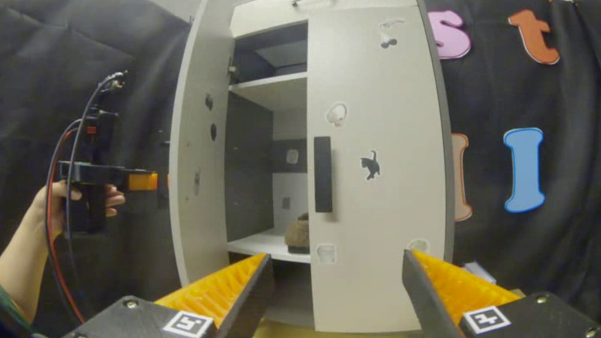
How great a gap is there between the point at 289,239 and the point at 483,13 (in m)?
1.059

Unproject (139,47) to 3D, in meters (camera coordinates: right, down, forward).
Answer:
(-0.706, -0.549, 0.847)

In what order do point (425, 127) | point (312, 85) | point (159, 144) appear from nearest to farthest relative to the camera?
point (425, 127) < point (312, 85) < point (159, 144)

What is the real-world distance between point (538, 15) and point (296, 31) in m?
0.953

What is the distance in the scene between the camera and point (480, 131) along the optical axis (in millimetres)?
677

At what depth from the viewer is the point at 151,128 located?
0.877m

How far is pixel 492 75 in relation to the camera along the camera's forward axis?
64.3cm

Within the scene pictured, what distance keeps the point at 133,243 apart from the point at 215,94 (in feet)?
2.699

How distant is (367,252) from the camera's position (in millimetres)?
437

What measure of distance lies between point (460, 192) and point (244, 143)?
0.672 meters

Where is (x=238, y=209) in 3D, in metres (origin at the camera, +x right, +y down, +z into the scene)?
(-0.163, 0.121, 0.675)

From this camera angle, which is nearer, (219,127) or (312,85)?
(312,85)

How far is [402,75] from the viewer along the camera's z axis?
422 mm

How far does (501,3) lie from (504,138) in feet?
2.032

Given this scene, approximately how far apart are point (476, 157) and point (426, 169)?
0.428 meters

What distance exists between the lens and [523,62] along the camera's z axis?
23.05 inches

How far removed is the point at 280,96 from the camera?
712 mm

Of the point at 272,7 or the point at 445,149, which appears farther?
the point at 272,7

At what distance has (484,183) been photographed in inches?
26.78

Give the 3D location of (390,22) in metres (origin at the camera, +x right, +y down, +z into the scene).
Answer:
(0.171, -0.329, 0.425)

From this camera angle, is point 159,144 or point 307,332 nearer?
point 307,332

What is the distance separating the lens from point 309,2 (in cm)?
54.8

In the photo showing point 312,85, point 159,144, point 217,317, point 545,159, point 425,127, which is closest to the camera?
point 217,317
